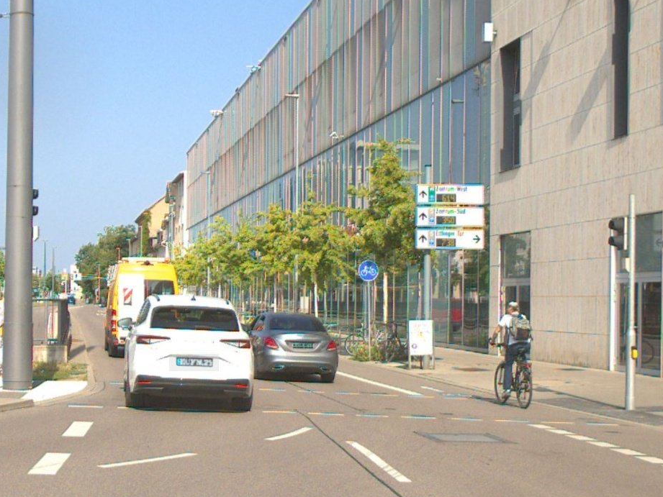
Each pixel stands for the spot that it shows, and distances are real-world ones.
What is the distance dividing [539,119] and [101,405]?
65.2ft

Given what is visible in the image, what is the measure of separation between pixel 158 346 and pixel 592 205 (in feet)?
57.1

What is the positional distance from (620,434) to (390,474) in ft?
19.1

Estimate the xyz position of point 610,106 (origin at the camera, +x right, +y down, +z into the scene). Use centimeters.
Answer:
(681, -331, 2952)

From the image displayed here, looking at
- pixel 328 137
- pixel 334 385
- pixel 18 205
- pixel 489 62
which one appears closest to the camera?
pixel 18 205

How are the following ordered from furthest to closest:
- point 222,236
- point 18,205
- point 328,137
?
point 222,236 → point 328,137 → point 18,205

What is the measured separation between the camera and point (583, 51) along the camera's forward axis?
102ft

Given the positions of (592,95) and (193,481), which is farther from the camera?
(592,95)

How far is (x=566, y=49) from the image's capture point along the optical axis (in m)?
32.1

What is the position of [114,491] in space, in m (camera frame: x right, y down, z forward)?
(-1.83, 1.97, 9.66)

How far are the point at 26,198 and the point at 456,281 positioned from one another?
3209 cm

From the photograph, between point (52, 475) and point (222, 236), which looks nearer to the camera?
point (52, 475)

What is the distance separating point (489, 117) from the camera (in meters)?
37.7

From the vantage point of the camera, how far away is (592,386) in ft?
81.9

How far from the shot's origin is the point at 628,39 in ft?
94.2

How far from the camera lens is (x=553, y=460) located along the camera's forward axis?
42.4 feet

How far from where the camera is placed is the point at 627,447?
576 inches

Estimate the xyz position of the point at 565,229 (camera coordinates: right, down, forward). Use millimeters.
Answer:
(6217, -456, 31905)

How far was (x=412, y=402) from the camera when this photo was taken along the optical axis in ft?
67.8

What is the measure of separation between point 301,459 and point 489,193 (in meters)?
26.0

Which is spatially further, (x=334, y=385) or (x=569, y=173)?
(x=569, y=173)

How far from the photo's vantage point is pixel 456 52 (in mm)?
41587

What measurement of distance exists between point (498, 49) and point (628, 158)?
9425mm
